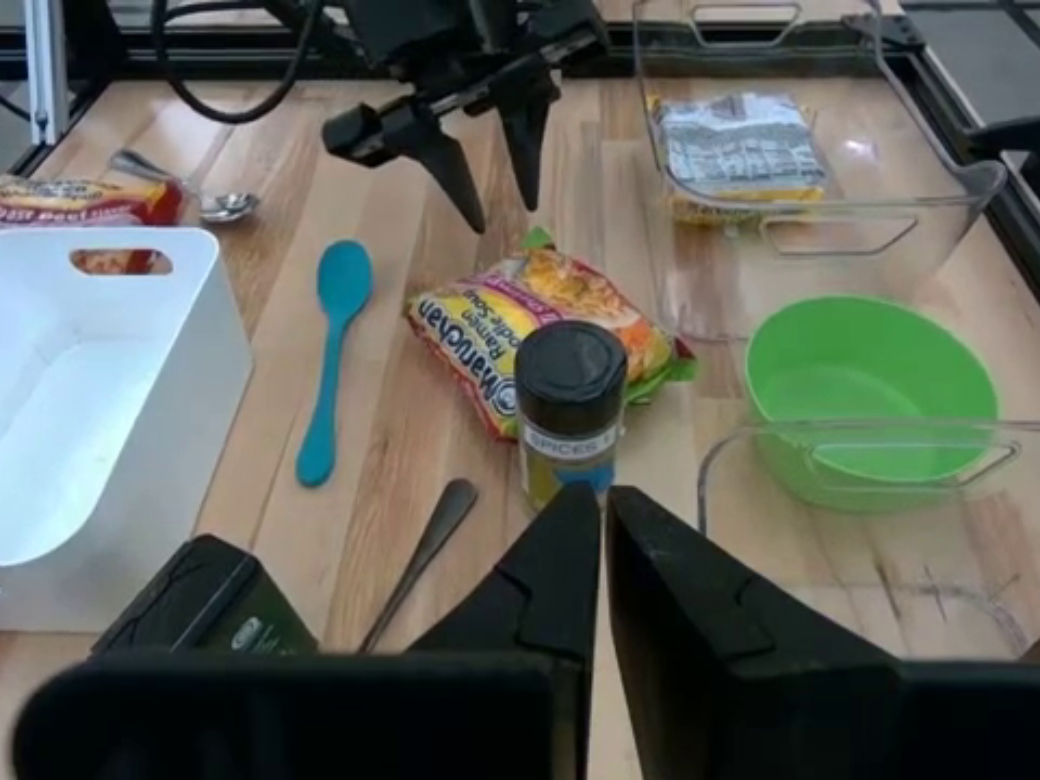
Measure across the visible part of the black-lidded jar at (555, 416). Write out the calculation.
Actual size ≈ 4.1 cm
Endpoints: (518, 416), (620, 416)
Apparent size = 620 - 518 = 102 px
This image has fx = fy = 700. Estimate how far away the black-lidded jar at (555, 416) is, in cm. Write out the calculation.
Distance = focal length × actual size / apparent size = 700 × 4.1 / 102 = 28.1 cm
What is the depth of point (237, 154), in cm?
57.0
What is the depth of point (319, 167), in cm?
55.5
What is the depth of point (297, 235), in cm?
50.0
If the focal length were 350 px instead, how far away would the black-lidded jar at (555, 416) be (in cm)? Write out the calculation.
Distance = focal length × actual size / apparent size = 350 × 4.1 / 102 = 14.1 cm
